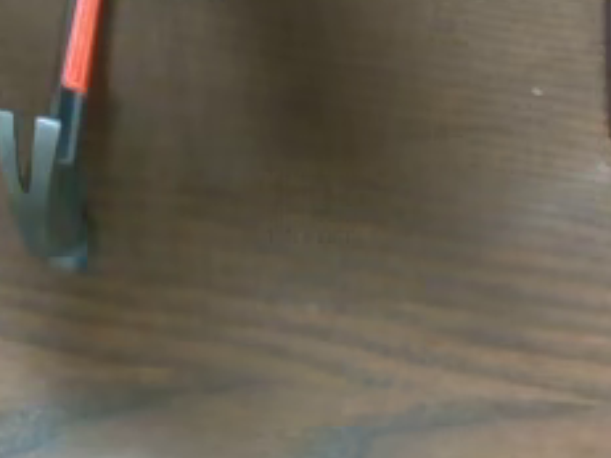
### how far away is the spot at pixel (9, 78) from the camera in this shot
26.1 cm.

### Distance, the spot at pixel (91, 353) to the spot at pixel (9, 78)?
8.7 cm.

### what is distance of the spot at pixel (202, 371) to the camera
25.1 cm.

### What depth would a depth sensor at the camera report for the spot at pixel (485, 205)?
27.4 cm.

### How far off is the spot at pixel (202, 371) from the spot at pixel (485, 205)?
10.2 cm.

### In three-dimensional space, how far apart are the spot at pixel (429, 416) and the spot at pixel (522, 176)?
8.1 cm.

